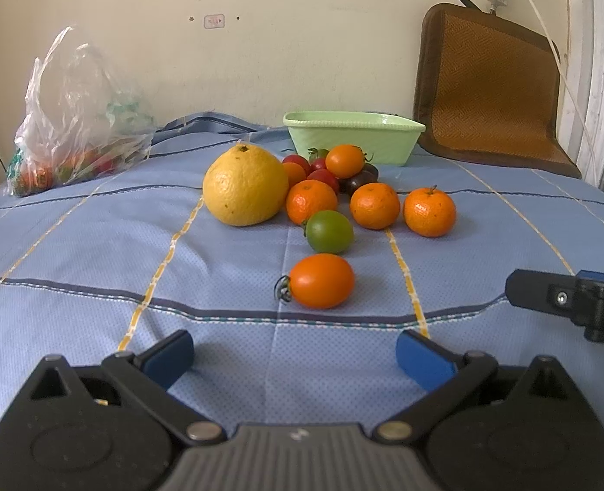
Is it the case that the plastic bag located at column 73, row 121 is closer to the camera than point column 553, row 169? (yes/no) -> yes
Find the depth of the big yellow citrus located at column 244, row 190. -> It's 22.3 centimeters away.
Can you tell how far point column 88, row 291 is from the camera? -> I'd say 17.9 centimeters.
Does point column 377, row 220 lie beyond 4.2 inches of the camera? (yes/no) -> yes
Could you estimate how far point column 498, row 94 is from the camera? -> The camera is 49.7 centimeters from point column 498, row 94.
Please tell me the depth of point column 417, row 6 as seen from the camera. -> I'd estimate 42.9 centimeters.
